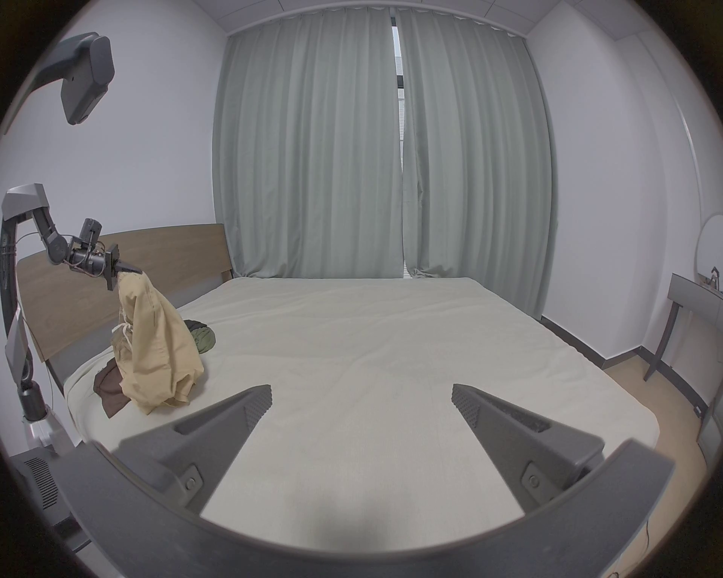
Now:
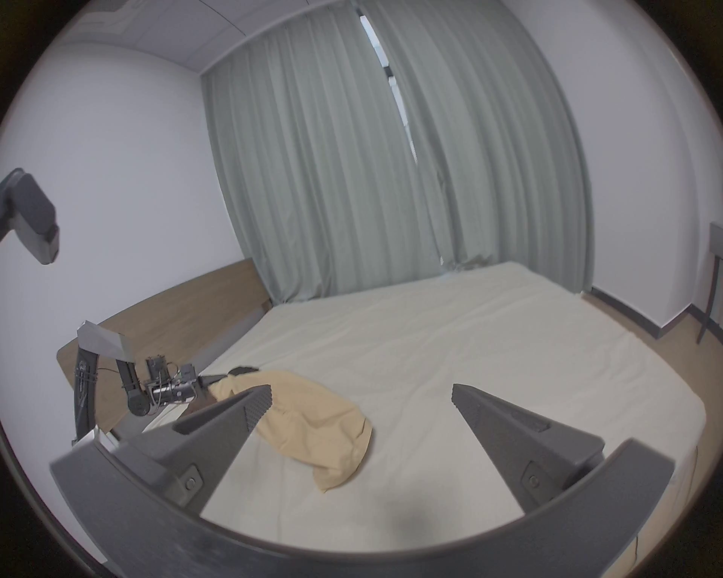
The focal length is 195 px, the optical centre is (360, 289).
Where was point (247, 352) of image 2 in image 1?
[199, 311]
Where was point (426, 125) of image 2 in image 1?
[419, 139]
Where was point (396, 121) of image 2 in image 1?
[393, 129]
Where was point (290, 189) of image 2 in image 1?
[278, 166]
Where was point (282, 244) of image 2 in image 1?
[257, 216]
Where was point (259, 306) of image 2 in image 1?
[218, 274]
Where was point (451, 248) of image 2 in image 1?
[415, 254]
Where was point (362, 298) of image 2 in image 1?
[323, 284]
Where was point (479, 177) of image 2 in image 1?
[455, 196]
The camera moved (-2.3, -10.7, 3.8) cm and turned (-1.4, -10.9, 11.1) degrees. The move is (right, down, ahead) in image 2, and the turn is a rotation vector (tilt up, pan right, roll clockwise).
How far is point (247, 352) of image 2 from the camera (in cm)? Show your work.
Same point in image 1: (199, 311)
Lens distortion: too large to triangulate
Estimated depth ≈ 95.0 cm
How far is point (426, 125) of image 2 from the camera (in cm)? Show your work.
Same point in image 1: (419, 139)
Lens distortion: too large to triangulate
Estimated depth ≈ 98.3 cm
